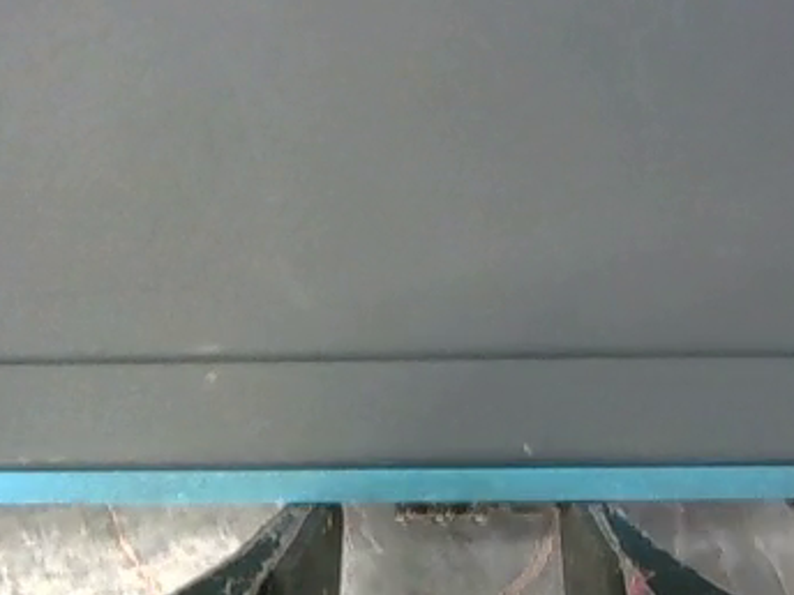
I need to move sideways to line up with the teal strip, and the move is 0.7 inches left.
